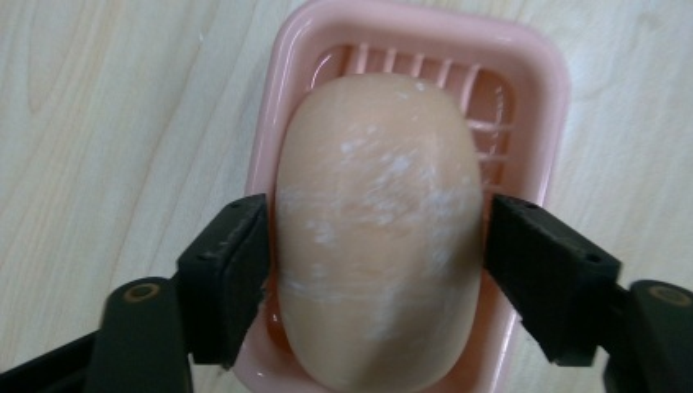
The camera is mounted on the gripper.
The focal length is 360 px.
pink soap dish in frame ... Yes
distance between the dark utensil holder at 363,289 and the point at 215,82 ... No dark utensil holder in view
